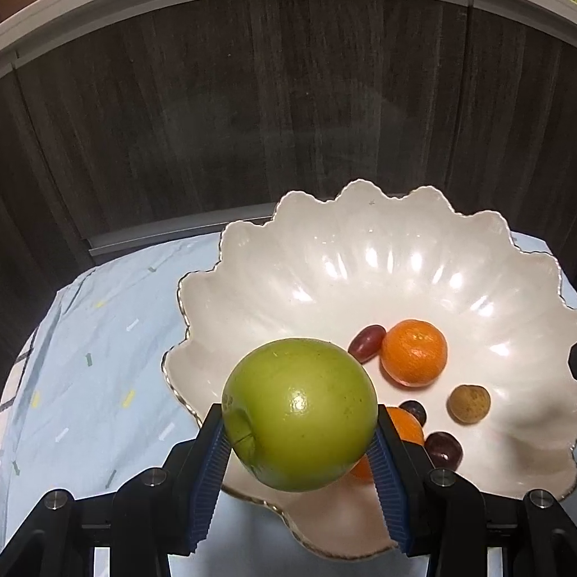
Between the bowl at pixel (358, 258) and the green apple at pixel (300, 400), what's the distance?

Around 8.9 inches

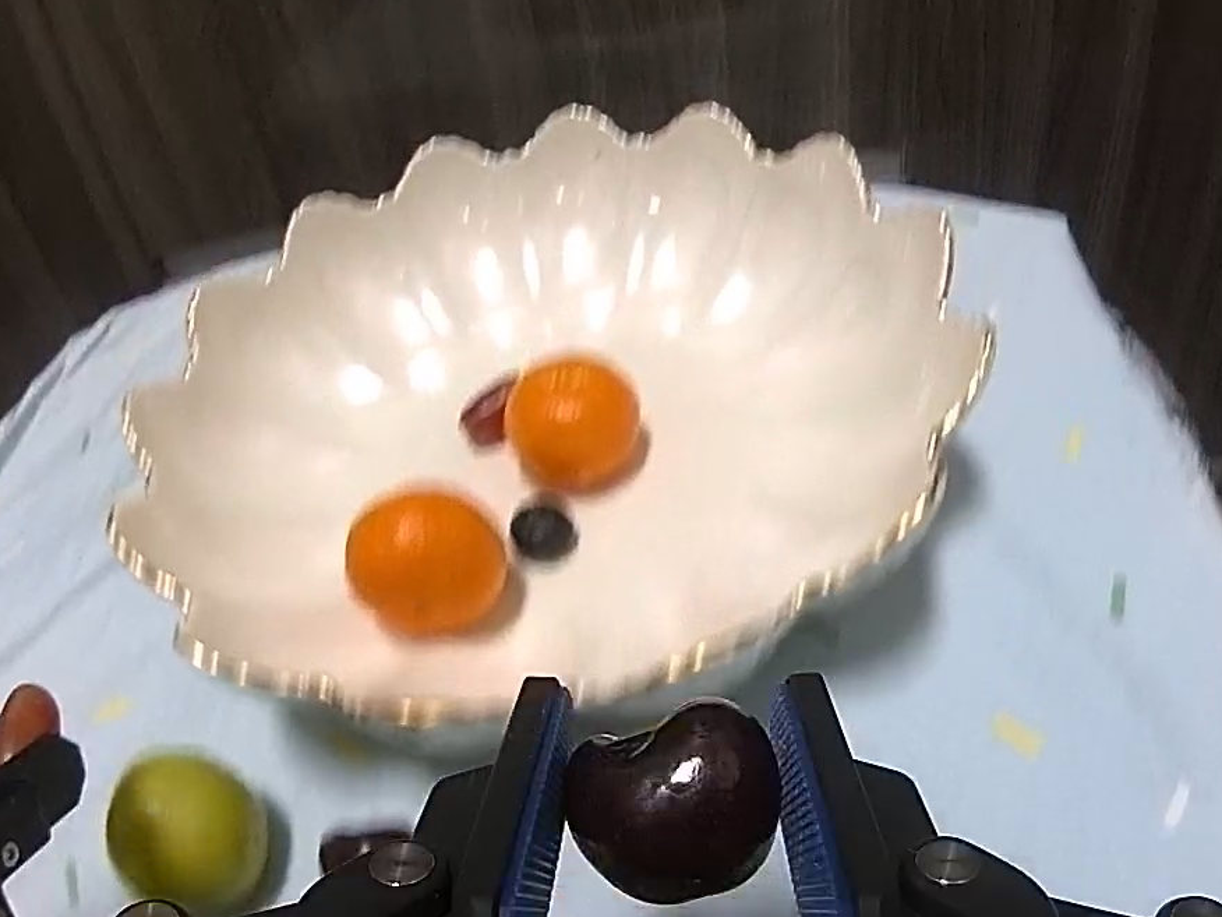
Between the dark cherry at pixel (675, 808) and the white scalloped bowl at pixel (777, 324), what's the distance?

Around 9.9 inches

